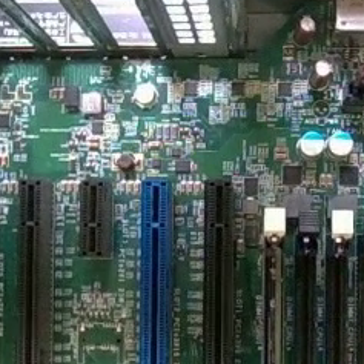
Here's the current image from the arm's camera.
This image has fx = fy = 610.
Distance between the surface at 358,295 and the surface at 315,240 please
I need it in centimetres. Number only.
2.7
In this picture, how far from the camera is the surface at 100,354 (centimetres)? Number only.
20.1
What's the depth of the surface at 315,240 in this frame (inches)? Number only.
7.2
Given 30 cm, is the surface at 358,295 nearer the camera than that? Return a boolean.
True
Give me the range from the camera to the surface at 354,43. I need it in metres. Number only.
0.200
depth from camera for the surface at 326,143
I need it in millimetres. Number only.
200
